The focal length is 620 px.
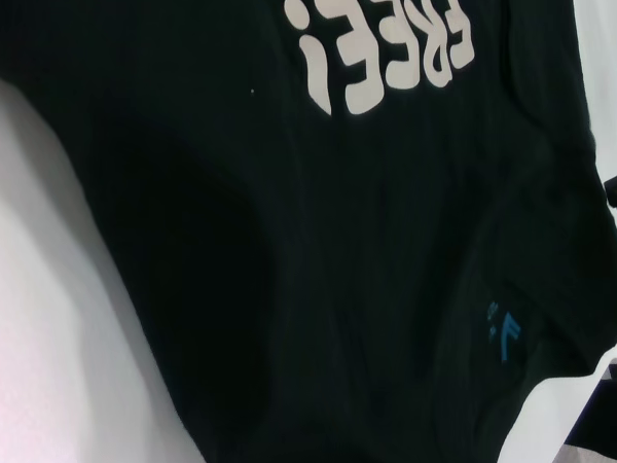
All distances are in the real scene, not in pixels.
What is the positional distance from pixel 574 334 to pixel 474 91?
6.05 inches

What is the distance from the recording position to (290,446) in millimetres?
192

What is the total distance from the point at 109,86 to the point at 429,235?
0.179 m

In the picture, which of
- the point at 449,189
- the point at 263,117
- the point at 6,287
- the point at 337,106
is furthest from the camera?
the point at 449,189

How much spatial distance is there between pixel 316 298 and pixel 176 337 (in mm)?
51

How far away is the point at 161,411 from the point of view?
177 millimetres

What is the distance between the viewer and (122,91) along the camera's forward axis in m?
0.155

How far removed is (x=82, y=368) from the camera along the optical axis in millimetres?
161

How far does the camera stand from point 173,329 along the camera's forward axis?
0.173 metres

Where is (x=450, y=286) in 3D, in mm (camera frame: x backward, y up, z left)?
(-293, -26, -66)

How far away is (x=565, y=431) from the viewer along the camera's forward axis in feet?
1.308

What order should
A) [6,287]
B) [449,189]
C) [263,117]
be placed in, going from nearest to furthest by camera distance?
1. [6,287]
2. [263,117]
3. [449,189]

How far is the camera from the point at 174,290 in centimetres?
17.1

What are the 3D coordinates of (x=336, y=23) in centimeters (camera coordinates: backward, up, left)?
(-26.3, 8.7, -1.2)

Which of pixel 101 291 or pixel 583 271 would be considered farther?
pixel 583 271

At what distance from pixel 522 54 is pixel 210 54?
0.952 feet

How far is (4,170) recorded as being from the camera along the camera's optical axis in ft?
0.503

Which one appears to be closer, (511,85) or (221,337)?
(221,337)

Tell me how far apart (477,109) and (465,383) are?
0.501ft

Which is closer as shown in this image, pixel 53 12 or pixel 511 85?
pixel 53 12

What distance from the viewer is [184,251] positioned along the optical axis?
169 millimetres

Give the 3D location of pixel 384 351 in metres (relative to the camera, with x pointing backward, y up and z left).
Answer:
(-0.251, -0.048, -0.030)
